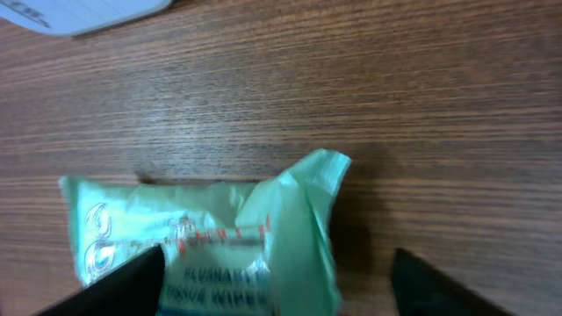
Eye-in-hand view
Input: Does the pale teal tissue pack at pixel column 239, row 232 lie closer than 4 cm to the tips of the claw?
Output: yes
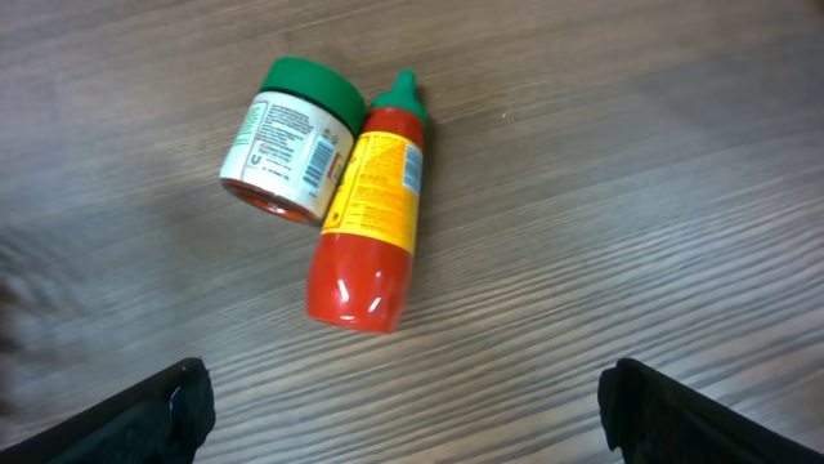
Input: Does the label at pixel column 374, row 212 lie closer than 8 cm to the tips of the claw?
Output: no
